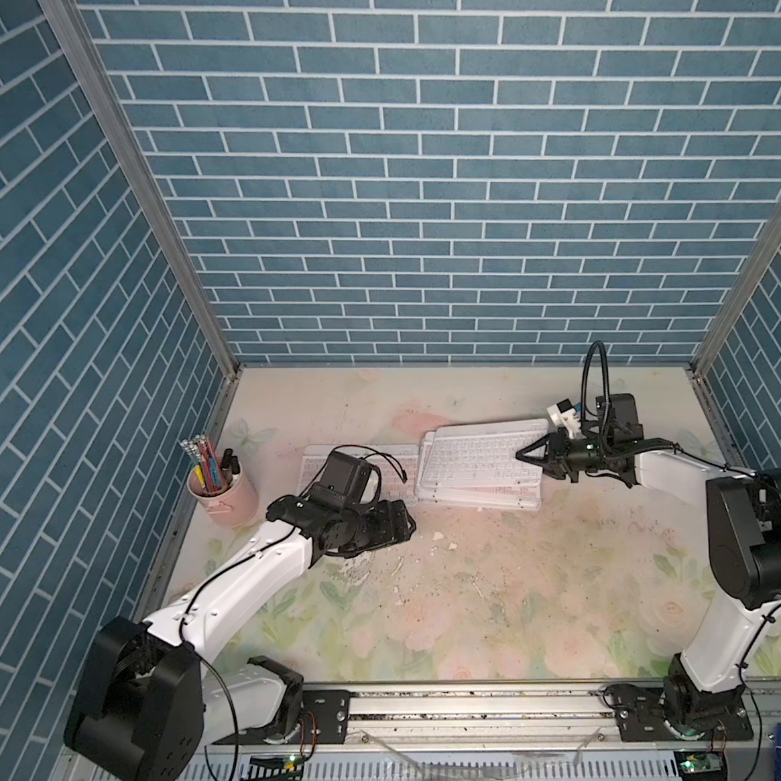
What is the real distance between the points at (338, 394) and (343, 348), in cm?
13.0
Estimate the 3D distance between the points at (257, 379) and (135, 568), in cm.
49.5
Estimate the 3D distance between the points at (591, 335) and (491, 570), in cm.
62.7
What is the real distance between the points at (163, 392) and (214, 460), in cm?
22.1
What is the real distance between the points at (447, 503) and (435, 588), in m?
0.171
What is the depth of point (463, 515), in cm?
97.6
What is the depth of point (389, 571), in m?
0.902
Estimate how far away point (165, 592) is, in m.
0.883
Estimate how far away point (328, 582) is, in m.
0.889
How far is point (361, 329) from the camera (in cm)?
118.7
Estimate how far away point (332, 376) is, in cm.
122.6
